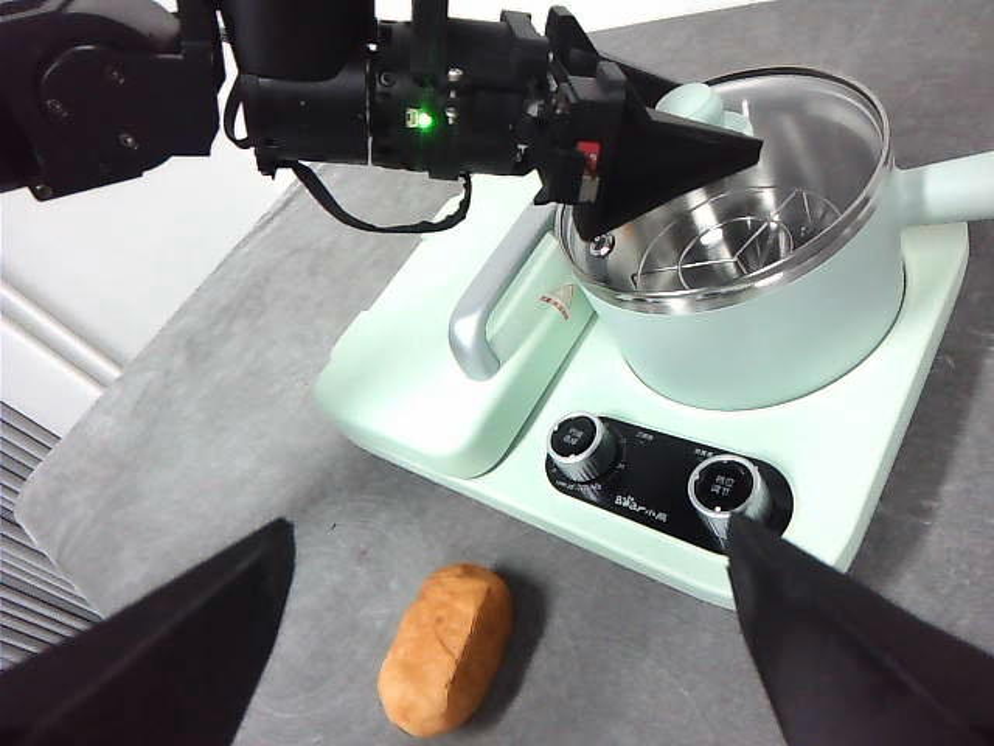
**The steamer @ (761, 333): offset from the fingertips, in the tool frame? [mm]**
112 mm to the right, 26 mm down and 195 mm forward

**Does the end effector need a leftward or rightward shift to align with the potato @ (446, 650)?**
left

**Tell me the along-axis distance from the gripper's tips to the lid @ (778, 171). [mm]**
about 265 mm

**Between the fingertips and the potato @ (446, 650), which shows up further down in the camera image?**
the potato @ (446, 650)

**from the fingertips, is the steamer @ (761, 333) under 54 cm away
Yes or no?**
yes

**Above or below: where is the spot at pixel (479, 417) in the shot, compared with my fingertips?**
above

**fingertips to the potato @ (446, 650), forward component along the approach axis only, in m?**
about 0.184 m

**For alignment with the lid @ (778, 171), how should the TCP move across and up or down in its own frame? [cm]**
13.6 cm to the right and 3.7 cm up

